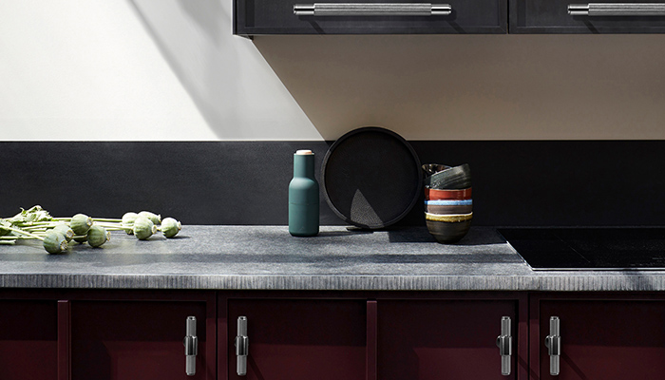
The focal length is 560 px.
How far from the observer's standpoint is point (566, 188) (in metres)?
2.05

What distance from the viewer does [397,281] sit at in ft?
4.37

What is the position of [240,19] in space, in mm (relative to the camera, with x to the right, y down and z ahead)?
(-268, -499, 1628)

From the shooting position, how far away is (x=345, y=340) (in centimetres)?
139

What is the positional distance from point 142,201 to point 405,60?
1108mm

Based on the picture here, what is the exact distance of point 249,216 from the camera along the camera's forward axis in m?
2.08

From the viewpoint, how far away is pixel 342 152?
6.65 ft

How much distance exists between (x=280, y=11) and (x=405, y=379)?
3.52 feet

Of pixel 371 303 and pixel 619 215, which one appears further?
pixel 619 215

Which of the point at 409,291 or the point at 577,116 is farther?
the point at 577,116

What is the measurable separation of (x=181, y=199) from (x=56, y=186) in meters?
0.47

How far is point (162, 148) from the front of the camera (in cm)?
207

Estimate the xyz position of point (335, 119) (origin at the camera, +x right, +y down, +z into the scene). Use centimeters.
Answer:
(1, -26, 207)

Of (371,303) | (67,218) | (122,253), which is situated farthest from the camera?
(67,218)

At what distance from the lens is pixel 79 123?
2.08 m

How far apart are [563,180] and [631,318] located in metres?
0.77

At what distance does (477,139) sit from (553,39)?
44 centimetres

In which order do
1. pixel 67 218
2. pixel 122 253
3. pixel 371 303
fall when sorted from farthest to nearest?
1. pixel 67 218
2. pixel 122 253
3. pixel 371 303

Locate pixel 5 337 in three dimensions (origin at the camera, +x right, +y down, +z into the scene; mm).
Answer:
(-822, 371, 1396)

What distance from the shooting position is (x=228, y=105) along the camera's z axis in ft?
6.81

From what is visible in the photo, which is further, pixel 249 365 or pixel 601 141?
pixel 601 141

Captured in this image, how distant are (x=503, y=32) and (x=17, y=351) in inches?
61.7

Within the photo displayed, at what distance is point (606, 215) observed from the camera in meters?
2.06
